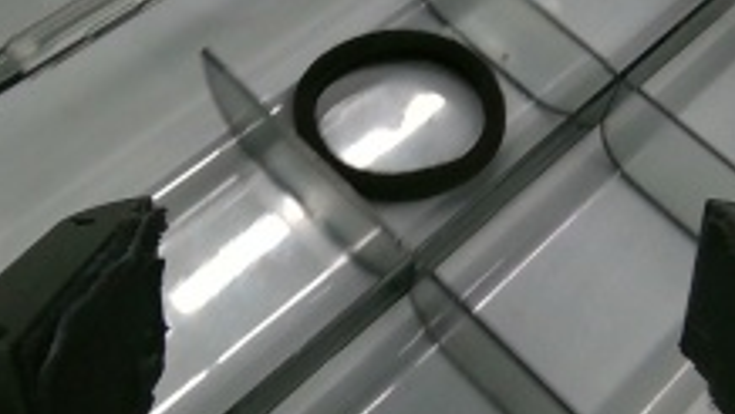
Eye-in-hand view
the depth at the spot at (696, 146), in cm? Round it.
I'd estimate 14 cm.
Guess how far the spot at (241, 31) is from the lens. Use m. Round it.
Close to 0.18 m.
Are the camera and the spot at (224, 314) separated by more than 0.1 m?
Yes.
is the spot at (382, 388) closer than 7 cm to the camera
No.
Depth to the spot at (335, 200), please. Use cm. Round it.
14 cm, roughly.
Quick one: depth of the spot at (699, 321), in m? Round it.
I'd estimate 0.09 m.
